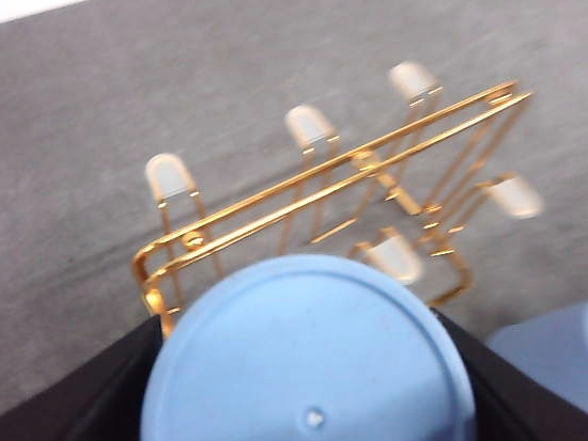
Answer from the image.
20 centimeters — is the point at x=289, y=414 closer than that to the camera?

Yes

